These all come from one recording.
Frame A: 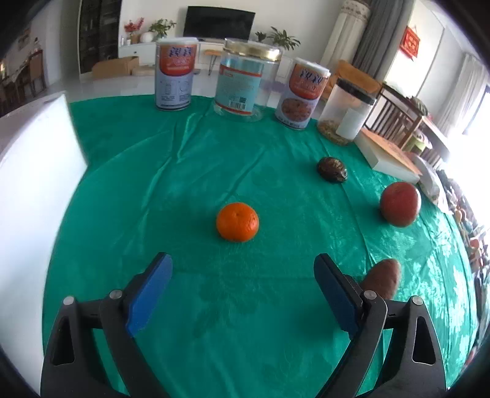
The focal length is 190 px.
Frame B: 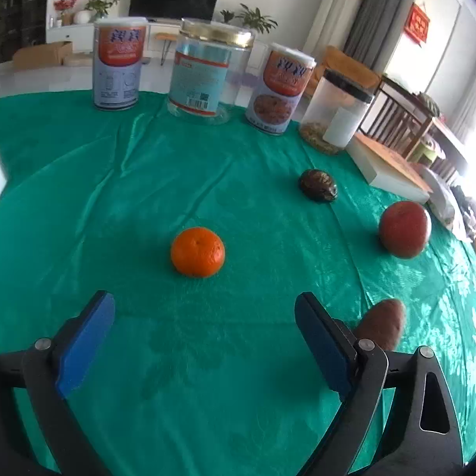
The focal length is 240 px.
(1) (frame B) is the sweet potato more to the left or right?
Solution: right
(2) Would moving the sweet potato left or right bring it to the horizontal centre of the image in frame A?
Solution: left
